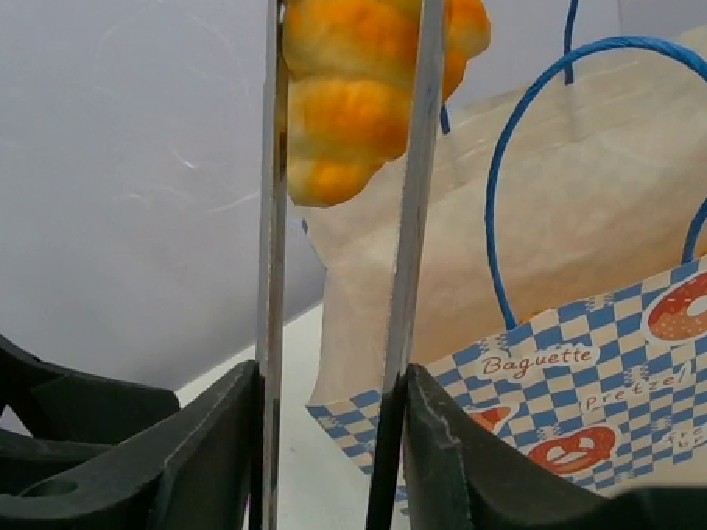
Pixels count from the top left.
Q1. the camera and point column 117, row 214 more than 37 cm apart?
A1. Yes

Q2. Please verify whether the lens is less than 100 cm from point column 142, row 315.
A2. Yes

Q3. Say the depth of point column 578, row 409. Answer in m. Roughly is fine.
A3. 0.29 m

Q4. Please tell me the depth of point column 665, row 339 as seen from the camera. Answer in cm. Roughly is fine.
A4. 27 cm

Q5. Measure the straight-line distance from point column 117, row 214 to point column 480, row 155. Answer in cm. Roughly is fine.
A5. 37 cm

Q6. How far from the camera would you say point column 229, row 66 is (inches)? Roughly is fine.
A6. 22 in

